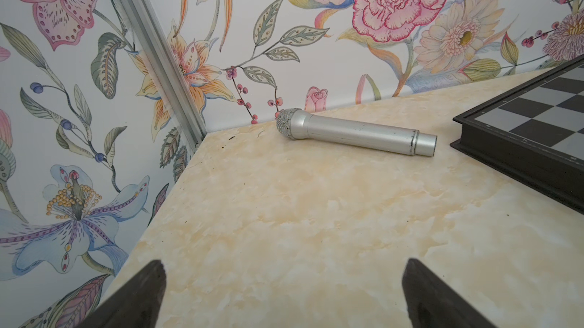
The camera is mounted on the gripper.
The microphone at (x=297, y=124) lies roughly 289 mm from the fingertips.
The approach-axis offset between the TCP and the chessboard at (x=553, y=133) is 145 mm.
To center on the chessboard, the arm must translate right.
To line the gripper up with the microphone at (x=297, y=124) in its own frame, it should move 18 mm right and 67 mm down.
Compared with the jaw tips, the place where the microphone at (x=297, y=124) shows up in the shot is higher.
